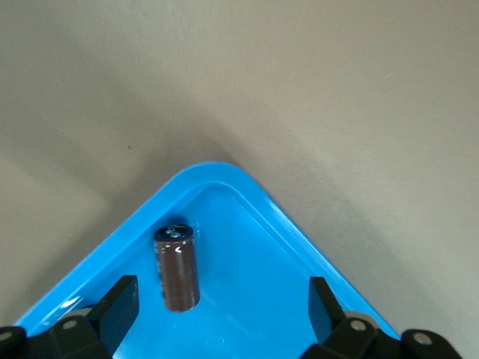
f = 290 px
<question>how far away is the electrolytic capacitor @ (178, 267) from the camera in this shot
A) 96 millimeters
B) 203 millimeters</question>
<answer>B) 203 millimeters</answer>
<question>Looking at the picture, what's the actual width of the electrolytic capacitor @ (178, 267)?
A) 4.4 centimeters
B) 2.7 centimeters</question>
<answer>B) 2.7 centimeters</answer>
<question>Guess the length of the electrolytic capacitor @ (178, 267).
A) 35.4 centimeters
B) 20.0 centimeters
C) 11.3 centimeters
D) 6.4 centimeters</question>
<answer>D) 6.4 centimeters</answer>
